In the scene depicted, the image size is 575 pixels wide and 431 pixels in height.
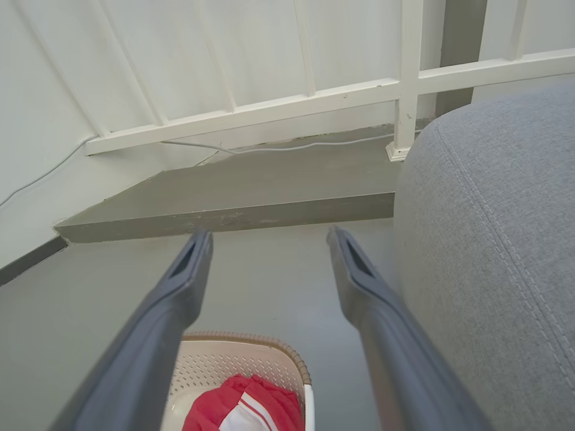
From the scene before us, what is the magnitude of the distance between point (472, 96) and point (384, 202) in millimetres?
419

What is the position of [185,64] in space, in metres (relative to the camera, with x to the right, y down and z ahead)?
(-0.301, -0.449, 0.837)

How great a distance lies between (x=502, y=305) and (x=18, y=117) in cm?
97.8

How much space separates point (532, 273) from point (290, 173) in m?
0.63

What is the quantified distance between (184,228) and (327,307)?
435 mm

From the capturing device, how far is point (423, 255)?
0.31 metres

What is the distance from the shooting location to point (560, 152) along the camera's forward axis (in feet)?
0.77

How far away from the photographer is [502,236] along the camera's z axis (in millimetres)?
217

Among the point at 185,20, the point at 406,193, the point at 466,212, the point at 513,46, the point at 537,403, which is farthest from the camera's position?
the point at 185,20

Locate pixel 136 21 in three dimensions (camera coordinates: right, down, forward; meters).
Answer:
(-0.411, -0.533, 0.752)

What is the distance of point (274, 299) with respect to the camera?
0.58 m

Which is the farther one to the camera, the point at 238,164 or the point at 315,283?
the point at 238,164

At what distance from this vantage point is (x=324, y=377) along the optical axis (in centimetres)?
44.9

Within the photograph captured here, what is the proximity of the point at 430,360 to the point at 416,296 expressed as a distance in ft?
0.92

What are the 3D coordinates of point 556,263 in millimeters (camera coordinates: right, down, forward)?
(159, 29, 183)

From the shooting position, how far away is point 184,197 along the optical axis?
2.613 feet

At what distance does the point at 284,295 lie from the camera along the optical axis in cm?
57.9

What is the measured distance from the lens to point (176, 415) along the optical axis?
1.419ft

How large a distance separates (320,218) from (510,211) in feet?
1.60

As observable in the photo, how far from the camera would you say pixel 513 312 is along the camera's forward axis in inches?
7.33

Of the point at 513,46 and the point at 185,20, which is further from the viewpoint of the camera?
the point at 185,20

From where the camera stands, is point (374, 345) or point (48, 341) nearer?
point (374, 345)

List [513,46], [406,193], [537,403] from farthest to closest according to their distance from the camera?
[513,46], [406,193], [537,403]
